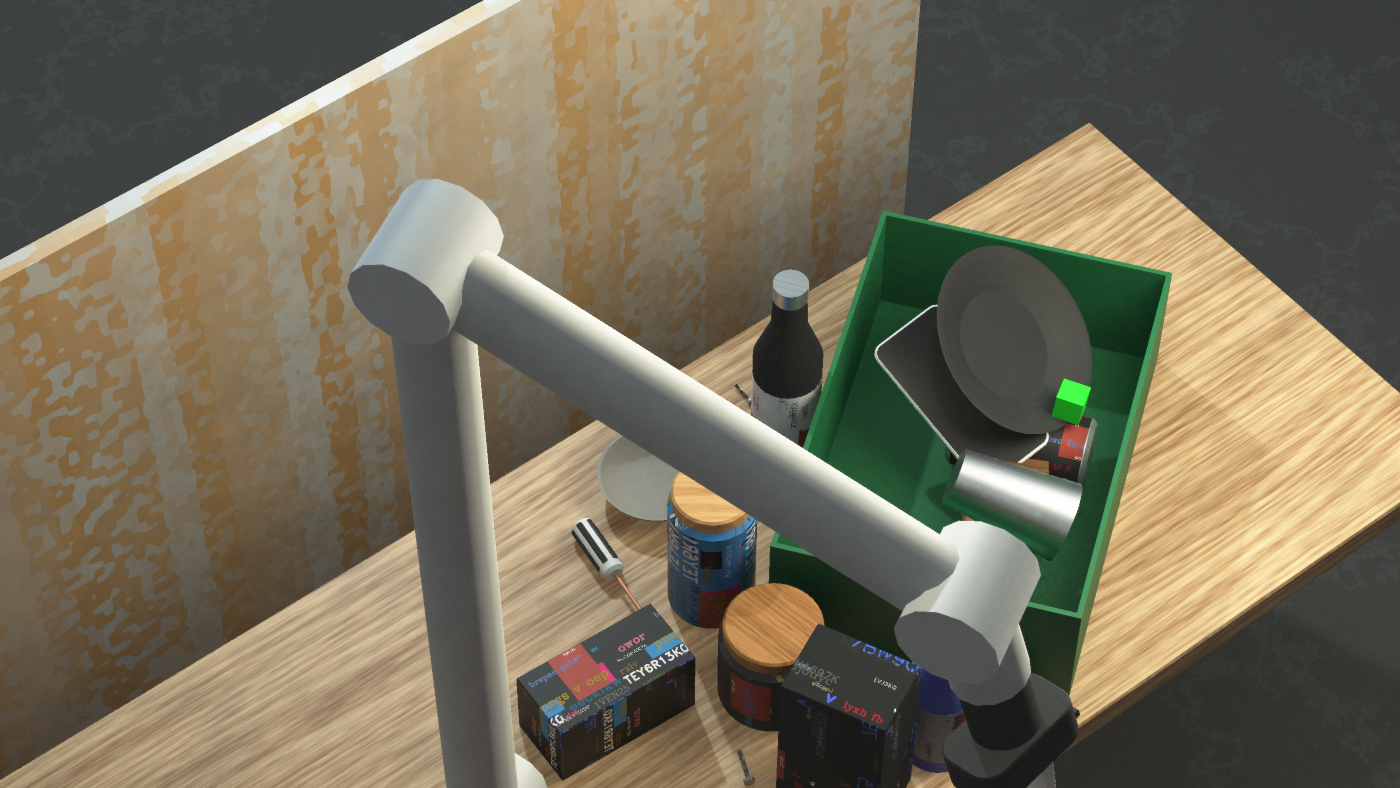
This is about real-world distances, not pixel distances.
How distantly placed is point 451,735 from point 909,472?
0.643 meters

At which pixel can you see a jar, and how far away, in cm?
(762,650), 280.0 cm

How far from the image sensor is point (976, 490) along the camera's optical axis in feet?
9.444

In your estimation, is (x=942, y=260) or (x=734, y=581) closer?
(x=734, y=581)

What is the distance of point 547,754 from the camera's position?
111.75 inches

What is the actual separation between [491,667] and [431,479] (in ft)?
0.758

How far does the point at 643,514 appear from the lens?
2.996m

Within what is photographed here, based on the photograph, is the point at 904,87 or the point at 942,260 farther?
the point at 904,87

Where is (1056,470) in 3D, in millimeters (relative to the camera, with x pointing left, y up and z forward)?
(-306, -66, 2979)

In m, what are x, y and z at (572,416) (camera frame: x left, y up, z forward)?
(0.131, -0.023, 3.551)

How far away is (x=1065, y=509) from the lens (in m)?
2.876

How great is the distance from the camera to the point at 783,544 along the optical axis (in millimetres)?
2839

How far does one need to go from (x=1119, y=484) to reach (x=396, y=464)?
0.803m

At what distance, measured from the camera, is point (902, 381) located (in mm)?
2981

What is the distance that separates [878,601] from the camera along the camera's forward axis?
2.855 metres

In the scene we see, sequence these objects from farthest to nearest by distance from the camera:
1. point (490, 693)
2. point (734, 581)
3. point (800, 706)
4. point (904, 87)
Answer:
point (904, 87) > point (734, 581) > point (800, 706) > point (490, 693)

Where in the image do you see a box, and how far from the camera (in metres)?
[847, 716], 2.684 metres

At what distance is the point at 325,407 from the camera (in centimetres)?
325.8

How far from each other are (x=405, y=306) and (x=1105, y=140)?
1.295 metres
